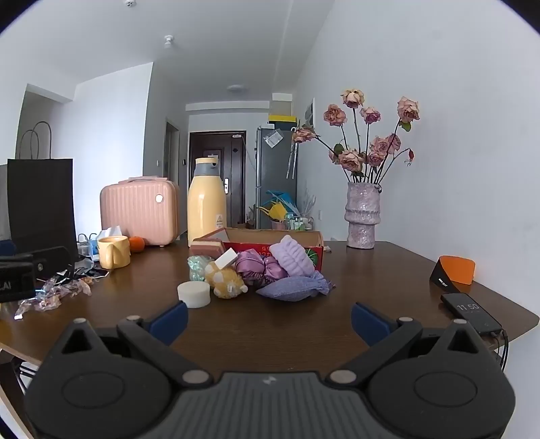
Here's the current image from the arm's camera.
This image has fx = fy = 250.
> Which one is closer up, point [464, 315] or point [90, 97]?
point [464, 315]
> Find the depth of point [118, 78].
2.4 m
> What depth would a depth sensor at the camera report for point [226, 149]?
4.9 m
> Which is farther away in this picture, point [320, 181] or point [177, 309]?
point [320, 181]
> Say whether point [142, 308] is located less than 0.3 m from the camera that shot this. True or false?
false
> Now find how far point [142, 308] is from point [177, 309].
0.3 m
